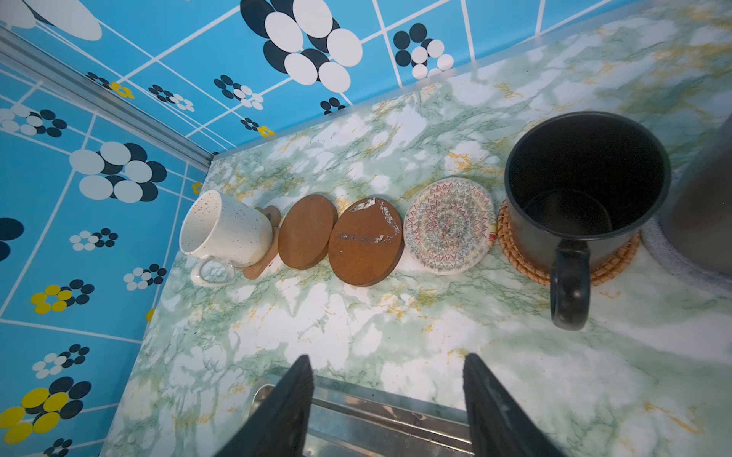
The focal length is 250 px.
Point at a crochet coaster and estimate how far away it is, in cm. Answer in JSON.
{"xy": [450, 231], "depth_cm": 27.9}
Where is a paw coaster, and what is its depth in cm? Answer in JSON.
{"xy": [264, 261], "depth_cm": 40.5}
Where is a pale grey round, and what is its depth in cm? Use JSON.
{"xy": [672, 257], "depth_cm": 19.1}
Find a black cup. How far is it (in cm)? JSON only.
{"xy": [587, 185], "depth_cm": 21.7}
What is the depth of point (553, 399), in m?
0.199
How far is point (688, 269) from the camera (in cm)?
18.5
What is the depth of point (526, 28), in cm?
34.1
